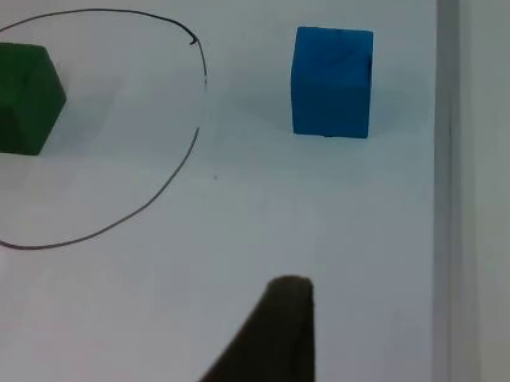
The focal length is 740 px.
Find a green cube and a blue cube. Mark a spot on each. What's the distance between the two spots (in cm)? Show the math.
Green cube: at (7, 98), depth ≈ 43.4 cm
Blue cube: at (332, 83), depth ≈ 44.2 cm
Gap across the image ≈ 18.7 cm
Depth gap = 44.2 - 43.4 = 0.8 cm
Distance = sqrt(gap across the image^2 + depth gap^2) = sqrt(18.7^2 + 0.8^2) = 18.7 cm
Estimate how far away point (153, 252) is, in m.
0.422
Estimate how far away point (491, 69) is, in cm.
52.3
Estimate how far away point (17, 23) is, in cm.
54.8
